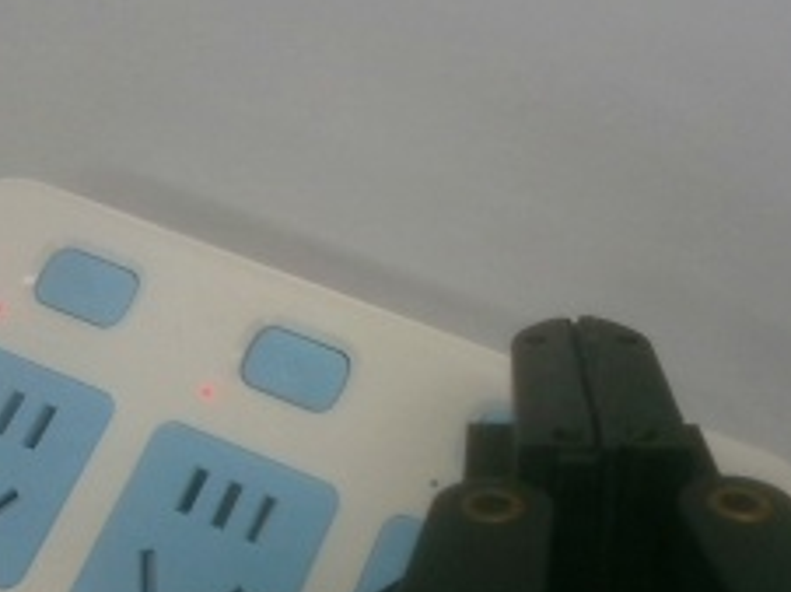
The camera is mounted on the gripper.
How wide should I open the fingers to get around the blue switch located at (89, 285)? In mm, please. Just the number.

11

